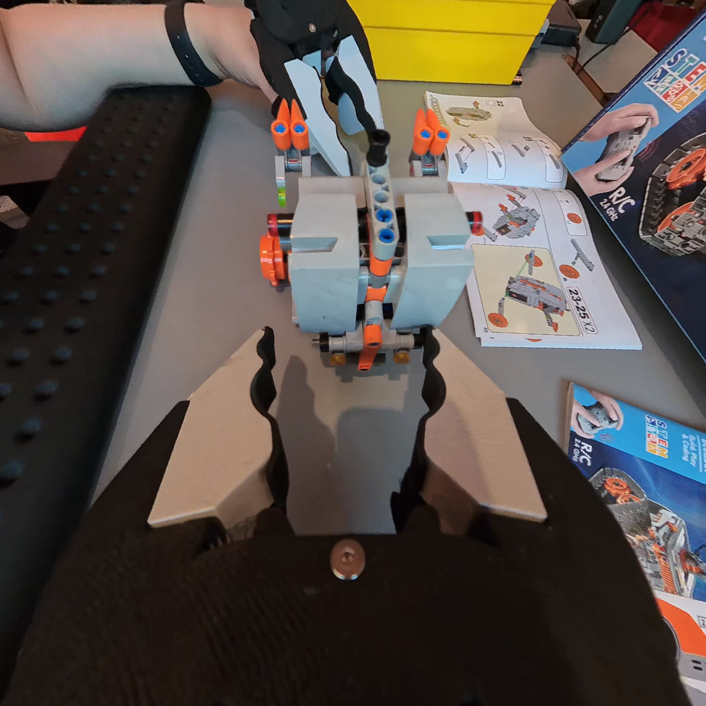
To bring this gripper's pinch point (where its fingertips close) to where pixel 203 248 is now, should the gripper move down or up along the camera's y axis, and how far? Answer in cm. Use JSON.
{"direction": "up", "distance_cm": 7.4}

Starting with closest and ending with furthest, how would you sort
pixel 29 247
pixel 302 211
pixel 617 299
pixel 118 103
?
pixel 302 211 → pixel 29 247 → pixel 617 299 → pixel 118 103

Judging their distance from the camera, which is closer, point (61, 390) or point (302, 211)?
point (302, 211)

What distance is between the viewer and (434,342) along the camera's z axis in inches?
4.71

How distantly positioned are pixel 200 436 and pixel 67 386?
15.1 centimetres

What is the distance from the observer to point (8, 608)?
0.126m

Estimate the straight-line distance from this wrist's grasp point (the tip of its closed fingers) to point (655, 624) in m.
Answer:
0.130

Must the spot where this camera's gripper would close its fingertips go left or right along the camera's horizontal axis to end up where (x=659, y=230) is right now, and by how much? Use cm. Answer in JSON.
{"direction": "right", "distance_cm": 23.1}

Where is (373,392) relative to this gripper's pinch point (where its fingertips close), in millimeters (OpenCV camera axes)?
(15, 39, 44)

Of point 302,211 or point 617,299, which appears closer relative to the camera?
point 302,211

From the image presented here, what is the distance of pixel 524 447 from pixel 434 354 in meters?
0.048

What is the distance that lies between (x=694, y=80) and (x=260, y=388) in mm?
365

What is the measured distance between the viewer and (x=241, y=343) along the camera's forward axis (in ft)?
0.685

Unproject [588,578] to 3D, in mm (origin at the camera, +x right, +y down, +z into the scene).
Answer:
(41, 39, 51)

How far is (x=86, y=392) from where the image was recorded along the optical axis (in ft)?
0.554

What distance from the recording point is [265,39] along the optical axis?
235 millimetres

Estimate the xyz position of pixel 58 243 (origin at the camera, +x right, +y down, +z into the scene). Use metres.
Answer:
(-0.211, -0.078, 0.212)

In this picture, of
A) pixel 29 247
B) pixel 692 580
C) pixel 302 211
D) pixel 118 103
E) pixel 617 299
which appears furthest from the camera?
pixel 118 103

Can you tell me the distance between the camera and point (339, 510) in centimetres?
16.5

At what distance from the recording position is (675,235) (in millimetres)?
213

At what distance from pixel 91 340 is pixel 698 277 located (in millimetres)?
397

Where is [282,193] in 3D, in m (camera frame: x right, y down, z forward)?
(-0.035, -0.079, 0.147)

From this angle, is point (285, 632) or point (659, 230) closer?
point (285, 632)

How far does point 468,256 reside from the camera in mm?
110

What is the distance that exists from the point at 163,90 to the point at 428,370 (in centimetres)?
42.1

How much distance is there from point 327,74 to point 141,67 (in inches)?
7.49

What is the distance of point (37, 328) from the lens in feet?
0.600
